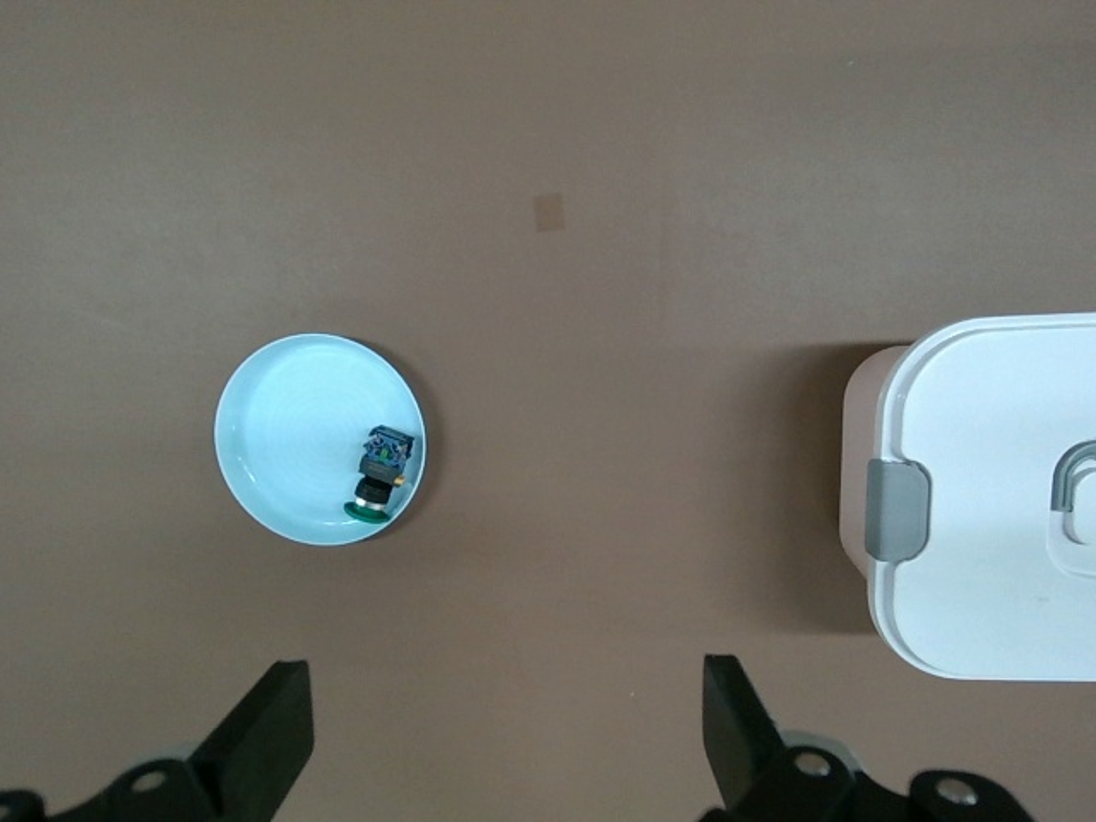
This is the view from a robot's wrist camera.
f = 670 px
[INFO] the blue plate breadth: 18.7 cm
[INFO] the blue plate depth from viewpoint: 58.1 cm
